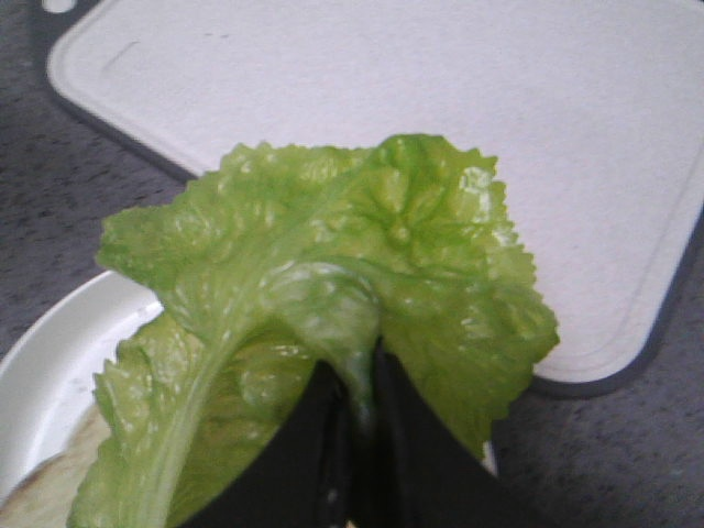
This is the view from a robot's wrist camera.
Measured from the camera, is the point at (364, 211) farther than the point at (117, 171)? No.
How far is the point at (486, 131) to the point at (240, 34)? Use a full sentence. As the crow flies, the point at (486, 131) to the point at (240, 34) is 13.5 centimeters.
Guess how far the point at (429, 239) is from the lens. Use a full sentence. The range from the camera to the point at (429, 239) is 14.8 centimeters.
From this vantage point, how far off is the point at (486, 131)? Use a full sentence. By my estimate, the point at (486, 131) is 26.1 centimeters from the camera.
